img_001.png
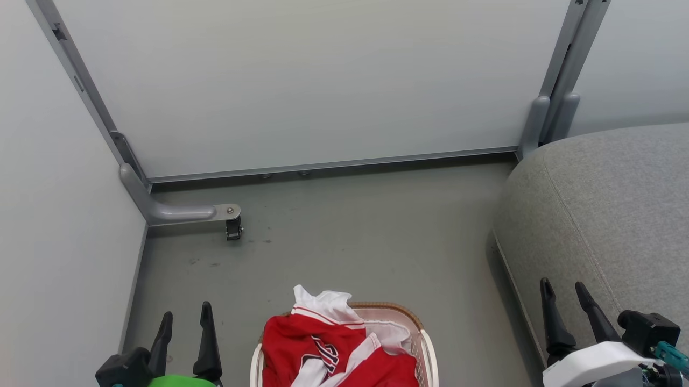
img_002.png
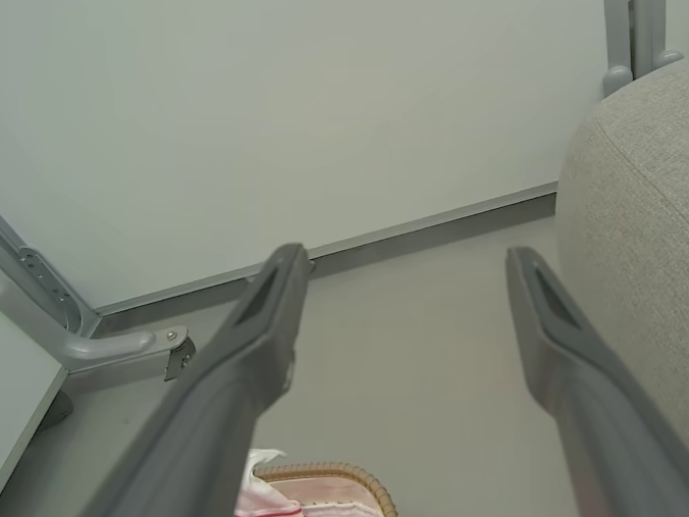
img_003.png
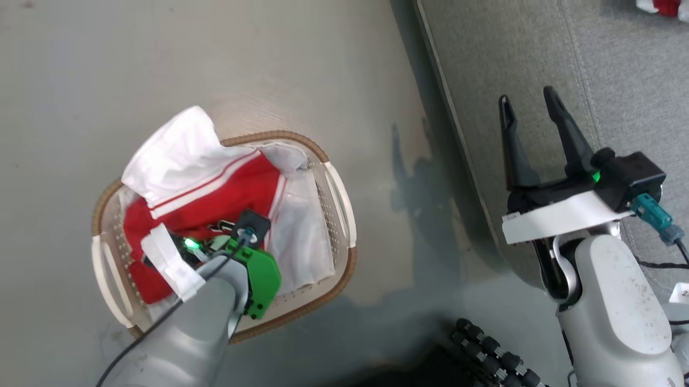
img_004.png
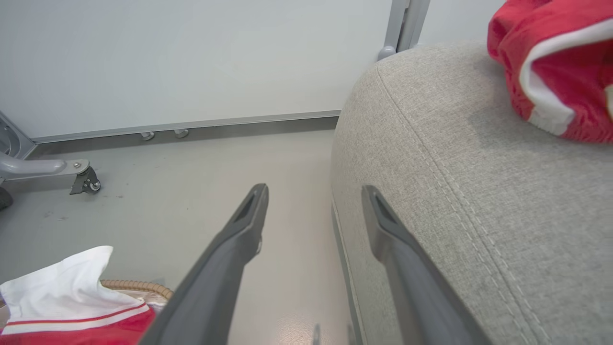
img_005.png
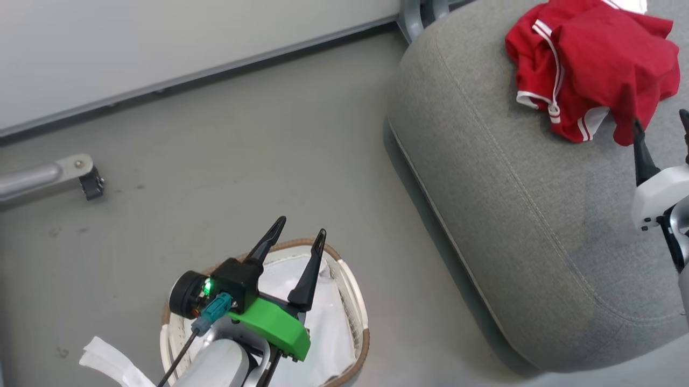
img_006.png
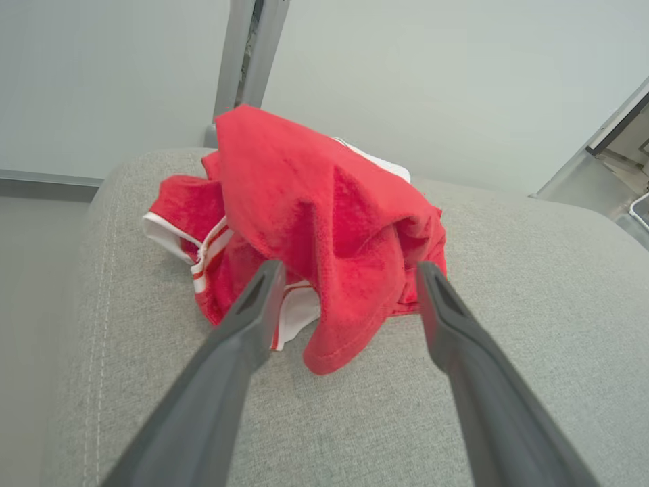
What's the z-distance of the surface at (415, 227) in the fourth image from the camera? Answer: 166 mm
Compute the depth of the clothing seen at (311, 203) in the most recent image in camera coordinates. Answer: 153 mm
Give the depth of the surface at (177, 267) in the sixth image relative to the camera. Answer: 259 mm
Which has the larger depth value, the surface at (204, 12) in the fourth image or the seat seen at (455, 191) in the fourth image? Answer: the surface at (204, 12) in the fourth image
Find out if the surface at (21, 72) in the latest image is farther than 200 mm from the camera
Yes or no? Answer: yes
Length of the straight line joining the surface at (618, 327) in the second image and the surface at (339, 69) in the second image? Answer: 489 mm
